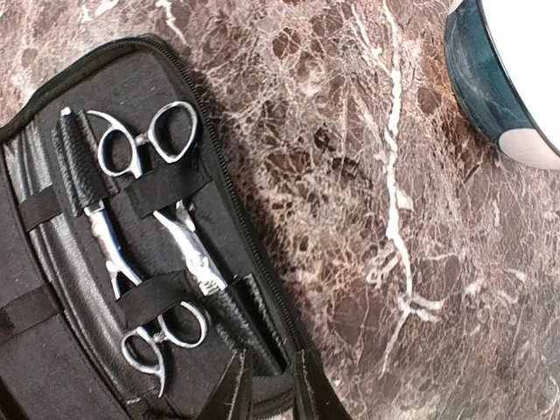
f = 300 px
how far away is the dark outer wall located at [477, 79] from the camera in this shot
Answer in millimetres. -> 100 mm.
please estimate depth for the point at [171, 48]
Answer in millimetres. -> 142 mm.
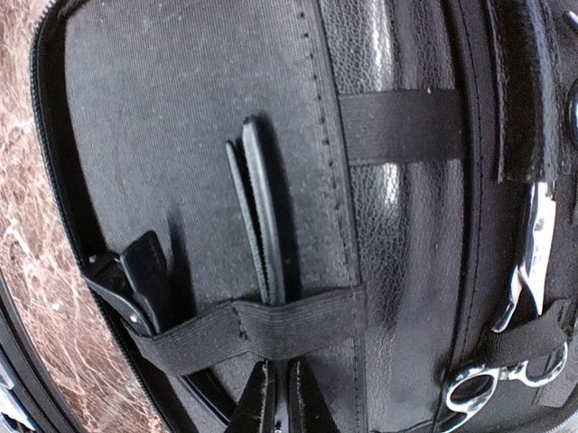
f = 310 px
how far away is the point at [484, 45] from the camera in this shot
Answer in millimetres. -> 58 mm.
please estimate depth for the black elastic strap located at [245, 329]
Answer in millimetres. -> 87 mm.
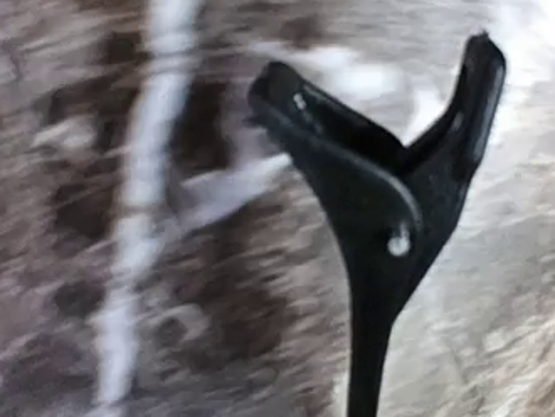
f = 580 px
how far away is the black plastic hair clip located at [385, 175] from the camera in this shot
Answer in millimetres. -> 66 mm.
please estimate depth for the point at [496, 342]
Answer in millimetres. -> 115 mm.
